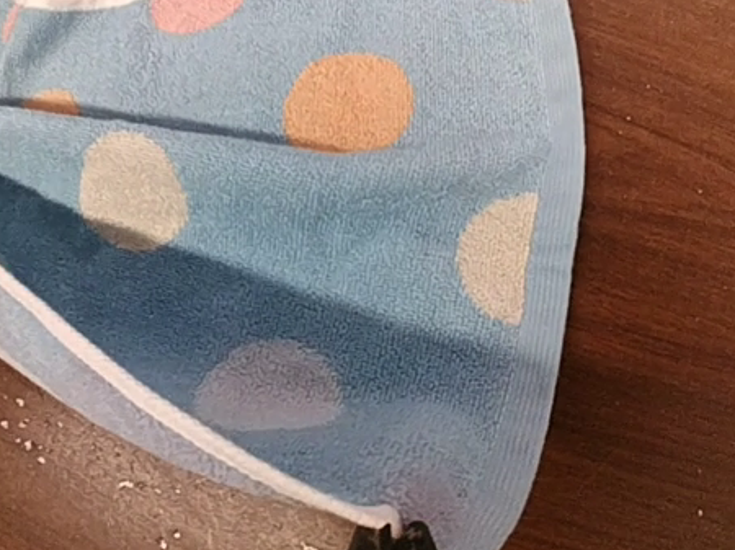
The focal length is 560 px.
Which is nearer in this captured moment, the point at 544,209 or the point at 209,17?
the point at 544,209

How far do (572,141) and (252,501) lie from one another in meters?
0.160

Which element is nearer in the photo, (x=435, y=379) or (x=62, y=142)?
(x=435, y=379)

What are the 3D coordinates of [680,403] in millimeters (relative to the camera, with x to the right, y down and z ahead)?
(100, 43, 156)

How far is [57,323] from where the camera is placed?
18.3cm

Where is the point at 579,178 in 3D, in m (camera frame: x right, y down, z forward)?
(0.070, -0.031, 0.172)

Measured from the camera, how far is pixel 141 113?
196 mm

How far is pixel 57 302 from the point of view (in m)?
0.186

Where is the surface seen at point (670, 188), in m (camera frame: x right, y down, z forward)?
(0.103, -0.029, 0.168)

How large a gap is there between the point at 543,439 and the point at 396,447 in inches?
1.82

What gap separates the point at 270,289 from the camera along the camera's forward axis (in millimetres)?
176

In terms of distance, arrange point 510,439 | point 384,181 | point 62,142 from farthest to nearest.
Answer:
point 62,142 > point 384,181 > point 510,439

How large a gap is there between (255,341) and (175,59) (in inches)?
4.61

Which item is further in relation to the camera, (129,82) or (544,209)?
(129,82)

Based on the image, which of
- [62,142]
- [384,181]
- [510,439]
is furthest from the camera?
[62,142]

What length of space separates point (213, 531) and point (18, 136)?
17.6 cm

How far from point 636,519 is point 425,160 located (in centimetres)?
13.6

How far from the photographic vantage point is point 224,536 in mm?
168

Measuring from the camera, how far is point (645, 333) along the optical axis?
0.531ft

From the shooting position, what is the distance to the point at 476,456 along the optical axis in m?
0.152

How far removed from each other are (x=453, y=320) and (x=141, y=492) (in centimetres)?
12.3

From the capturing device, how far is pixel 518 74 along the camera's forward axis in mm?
181

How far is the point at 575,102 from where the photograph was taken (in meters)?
0.176
